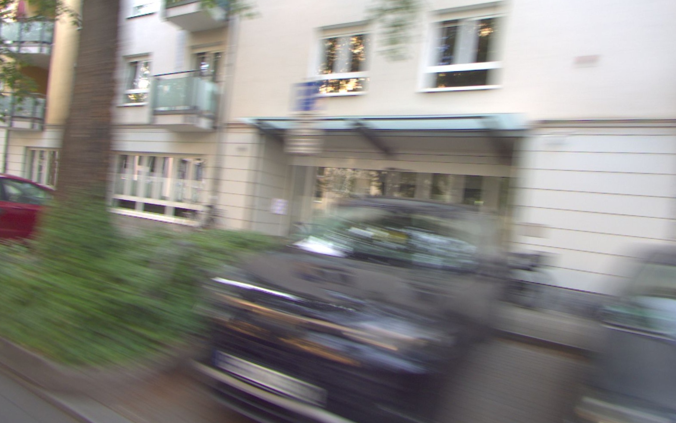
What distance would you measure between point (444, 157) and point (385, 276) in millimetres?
7527

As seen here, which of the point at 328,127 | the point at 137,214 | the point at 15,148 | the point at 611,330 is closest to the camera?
the point at 611,330

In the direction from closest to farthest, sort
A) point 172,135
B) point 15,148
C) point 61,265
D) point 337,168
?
point 61,265, point 337,168, point 172,135, point 15,148

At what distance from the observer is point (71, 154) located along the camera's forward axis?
4306 millimetres

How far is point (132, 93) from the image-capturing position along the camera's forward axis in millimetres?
14326

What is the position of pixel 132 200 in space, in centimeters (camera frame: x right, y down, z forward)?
(-666, -33, 1387)

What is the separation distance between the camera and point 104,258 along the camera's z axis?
14.1ft

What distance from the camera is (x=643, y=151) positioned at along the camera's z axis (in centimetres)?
688

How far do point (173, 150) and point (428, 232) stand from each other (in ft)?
31.7

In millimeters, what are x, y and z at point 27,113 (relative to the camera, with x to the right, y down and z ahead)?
(-12134, -3663, 16835)

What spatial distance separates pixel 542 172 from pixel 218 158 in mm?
8006

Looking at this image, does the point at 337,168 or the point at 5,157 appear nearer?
the point at 337,168

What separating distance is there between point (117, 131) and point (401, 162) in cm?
708

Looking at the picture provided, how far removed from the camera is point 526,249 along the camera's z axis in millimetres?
7625

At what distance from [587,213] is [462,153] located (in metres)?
3.17

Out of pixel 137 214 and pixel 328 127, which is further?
pixel 137 214

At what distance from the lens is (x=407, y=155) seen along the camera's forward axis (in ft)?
34.2

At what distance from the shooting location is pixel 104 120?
4.43m

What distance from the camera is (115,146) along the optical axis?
458 cm

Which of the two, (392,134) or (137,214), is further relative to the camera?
(137,214)

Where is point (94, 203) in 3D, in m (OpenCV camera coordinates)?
(-2.49, -0.08, 4.37)

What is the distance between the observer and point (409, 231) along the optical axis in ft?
18.4

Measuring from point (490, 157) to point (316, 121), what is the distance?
16.3 feet
